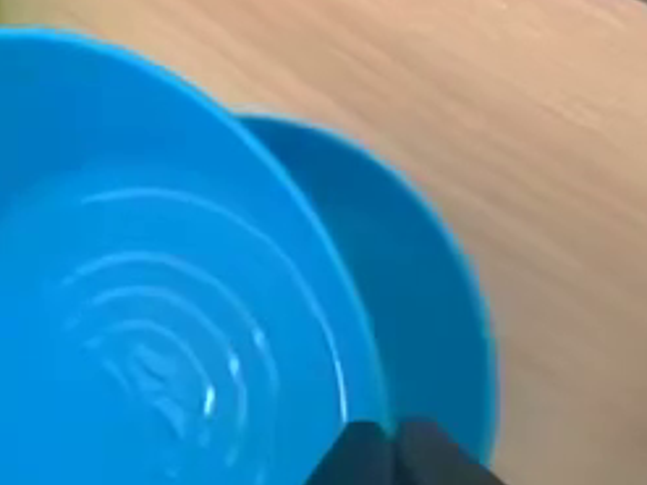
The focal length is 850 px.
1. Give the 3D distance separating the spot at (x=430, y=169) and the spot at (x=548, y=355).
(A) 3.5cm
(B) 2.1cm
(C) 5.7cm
C
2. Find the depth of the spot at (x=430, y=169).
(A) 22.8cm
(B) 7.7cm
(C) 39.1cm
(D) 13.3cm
A
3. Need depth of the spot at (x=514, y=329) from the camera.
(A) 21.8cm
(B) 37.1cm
A
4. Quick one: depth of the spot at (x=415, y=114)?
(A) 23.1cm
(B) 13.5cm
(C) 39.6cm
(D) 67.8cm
A
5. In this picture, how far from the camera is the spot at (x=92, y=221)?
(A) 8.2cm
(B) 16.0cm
B
